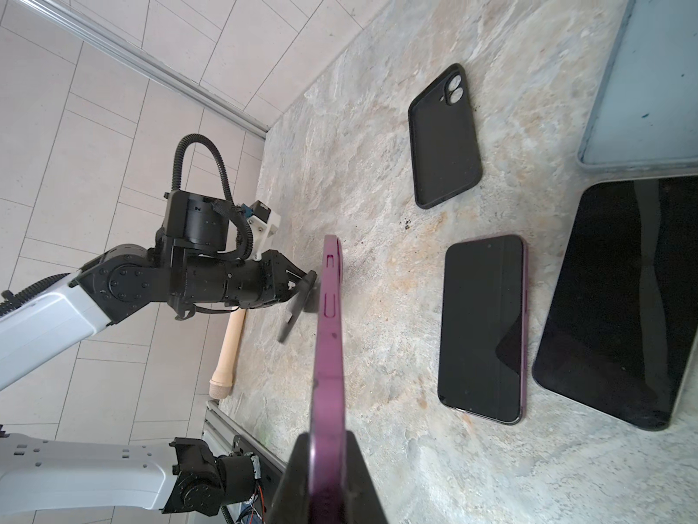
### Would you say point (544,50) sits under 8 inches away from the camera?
no

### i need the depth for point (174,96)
around 28.9 inches

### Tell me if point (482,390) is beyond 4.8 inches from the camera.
yes

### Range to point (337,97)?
around 22.8 inches

